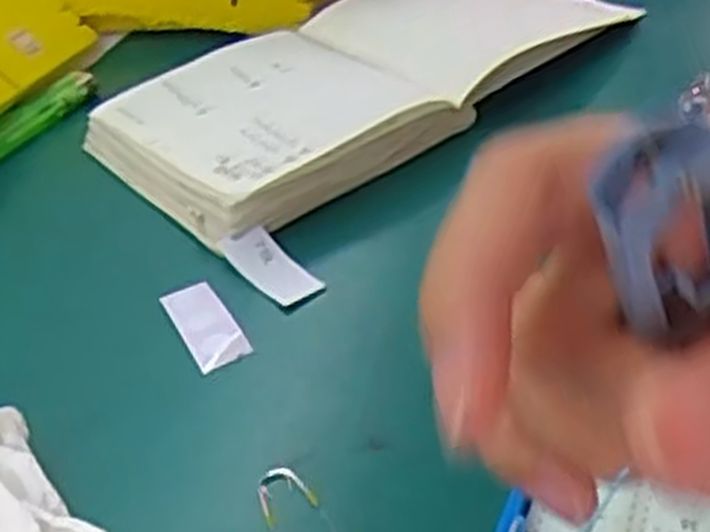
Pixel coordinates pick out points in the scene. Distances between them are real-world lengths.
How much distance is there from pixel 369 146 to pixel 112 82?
0.185 metres

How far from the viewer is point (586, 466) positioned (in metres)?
0.168

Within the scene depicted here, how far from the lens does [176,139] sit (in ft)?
1.401

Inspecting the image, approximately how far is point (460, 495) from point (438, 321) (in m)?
0.163

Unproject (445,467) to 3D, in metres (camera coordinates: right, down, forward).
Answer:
(0.027, 0.058, 0.297)

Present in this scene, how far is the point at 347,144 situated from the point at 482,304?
0.277m

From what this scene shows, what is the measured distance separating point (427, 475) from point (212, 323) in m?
0.103

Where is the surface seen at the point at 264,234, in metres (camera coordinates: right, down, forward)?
(-0.035, -0.013, 0.391)

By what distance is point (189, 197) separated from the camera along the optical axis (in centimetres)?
40.4

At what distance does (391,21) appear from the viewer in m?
0.514

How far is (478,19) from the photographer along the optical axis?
51.4 cm

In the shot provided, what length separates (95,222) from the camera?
1.469 ft

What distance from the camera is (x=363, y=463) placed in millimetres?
300

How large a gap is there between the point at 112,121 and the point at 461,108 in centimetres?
15.6

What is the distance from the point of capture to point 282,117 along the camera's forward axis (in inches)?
16.91

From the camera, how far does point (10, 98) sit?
487 mm

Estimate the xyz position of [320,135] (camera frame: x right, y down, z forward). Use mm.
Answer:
(-14, -53, 408)
